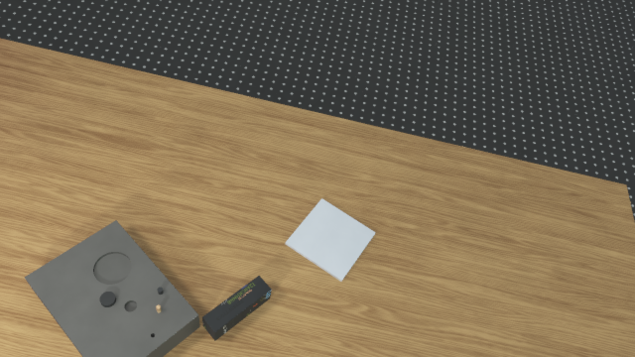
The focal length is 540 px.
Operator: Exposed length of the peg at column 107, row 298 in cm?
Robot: 0.7 cm
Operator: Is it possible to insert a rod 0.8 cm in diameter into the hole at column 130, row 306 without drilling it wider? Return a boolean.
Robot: true
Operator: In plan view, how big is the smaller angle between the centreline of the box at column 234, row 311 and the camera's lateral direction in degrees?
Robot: 43°
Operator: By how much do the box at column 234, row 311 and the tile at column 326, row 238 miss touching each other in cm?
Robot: 7.8 cm
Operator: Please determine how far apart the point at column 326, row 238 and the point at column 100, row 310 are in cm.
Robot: 33.0 cm
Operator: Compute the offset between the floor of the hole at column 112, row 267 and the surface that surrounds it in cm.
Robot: 0.5 cm
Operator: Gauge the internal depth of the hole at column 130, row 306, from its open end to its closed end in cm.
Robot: 0.6 cm
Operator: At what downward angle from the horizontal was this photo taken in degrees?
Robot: 53°
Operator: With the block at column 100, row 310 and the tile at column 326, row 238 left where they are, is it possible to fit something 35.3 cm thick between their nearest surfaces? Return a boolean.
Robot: false
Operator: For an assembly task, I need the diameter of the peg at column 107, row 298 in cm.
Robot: 1.9 cm
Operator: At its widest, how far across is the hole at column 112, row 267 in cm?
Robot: 4.7 cm
